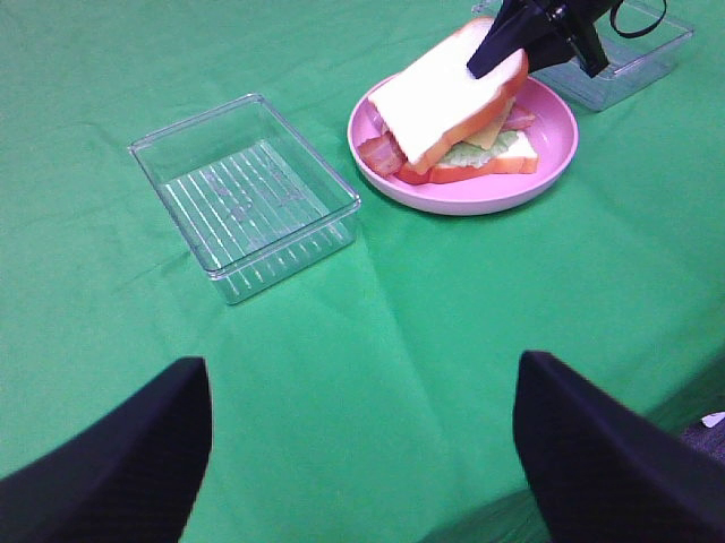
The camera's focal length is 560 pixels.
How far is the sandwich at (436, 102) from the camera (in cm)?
49.7
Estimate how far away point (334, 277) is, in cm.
45.4
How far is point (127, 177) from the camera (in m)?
0.552
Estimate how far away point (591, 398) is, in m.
0.096
